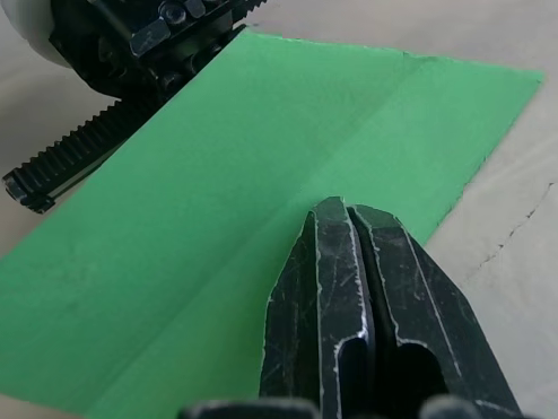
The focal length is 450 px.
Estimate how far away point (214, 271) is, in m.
0.104
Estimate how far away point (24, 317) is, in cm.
9.2
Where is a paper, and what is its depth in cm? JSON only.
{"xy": [121, 317], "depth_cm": 9.6}
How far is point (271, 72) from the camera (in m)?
0.127
